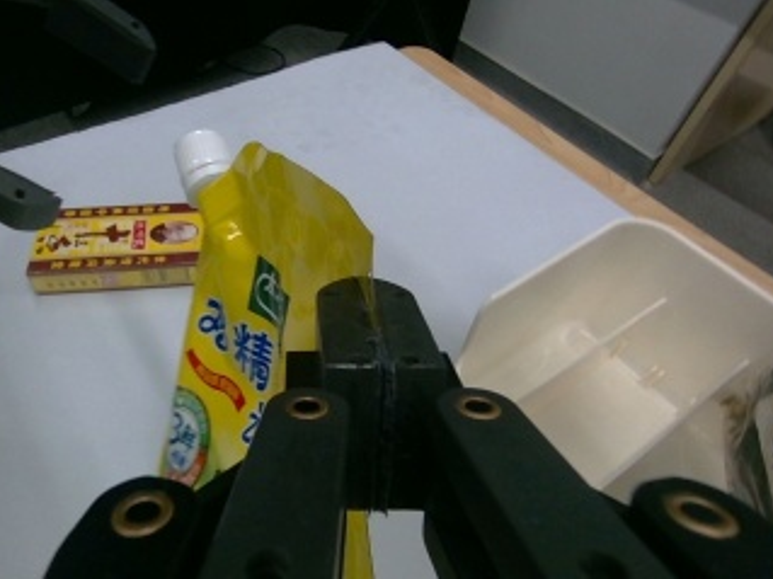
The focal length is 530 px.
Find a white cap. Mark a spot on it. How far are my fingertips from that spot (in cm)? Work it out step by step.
Where the fingertips would meet: at (354, 318), depth: about 11.2 cm
White cap: at (202, 148), depth: about 18.1 cm
Forward = object depth - fingertip depth = 18.1 - 11.2 = 6.9 cm
Right of the fingertips: about -4.7 cm
Down from the fingertips: about -5.4 cm
Distance = sqrt(forward^2 + right^2 + down^2) = sqrt(6.9^2 + (-4.7)^2 + (-5.4)^2) = 9.9 cm
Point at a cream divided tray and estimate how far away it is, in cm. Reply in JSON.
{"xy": [653, 306], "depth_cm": 28.0}
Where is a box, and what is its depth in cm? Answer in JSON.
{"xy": [110, 245], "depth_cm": 34.9}
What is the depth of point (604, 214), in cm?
41.7
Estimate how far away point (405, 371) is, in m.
0.079
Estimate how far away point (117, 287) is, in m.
0.352
